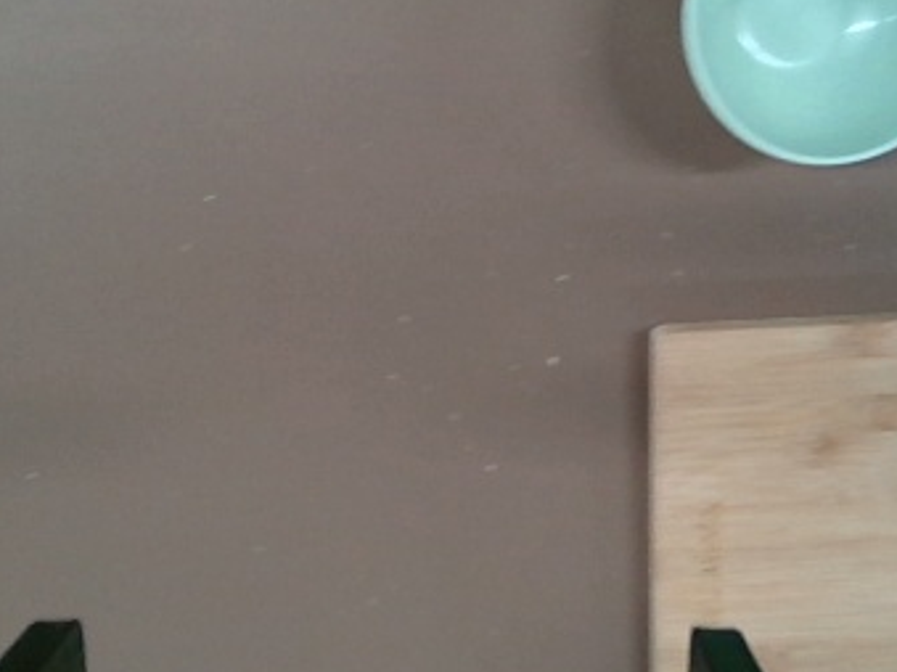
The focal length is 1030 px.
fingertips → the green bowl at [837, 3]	37 cm.
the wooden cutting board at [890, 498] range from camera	49 cm.
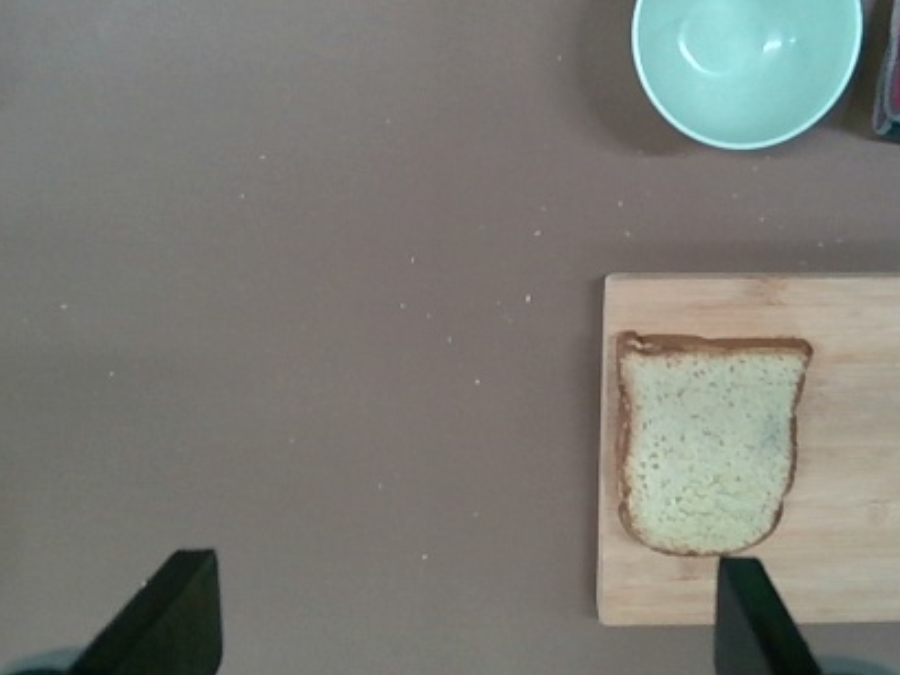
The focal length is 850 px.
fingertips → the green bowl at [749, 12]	39 cm.
